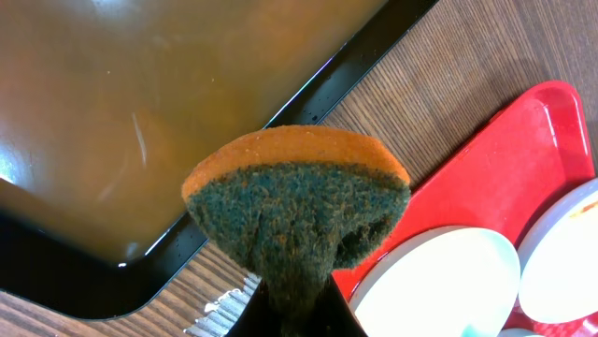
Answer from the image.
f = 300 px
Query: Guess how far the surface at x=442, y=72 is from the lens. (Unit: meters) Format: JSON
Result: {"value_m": 0.205}
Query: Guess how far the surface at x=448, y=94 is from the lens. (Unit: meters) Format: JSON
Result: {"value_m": 0.213}
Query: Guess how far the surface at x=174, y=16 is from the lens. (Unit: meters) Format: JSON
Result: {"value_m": 0.142}
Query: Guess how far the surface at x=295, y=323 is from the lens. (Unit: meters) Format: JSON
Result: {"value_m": 0.070}
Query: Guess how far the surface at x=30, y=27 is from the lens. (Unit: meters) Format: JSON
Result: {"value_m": 0.127}
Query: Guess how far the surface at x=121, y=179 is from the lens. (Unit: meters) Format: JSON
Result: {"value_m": 0.157}
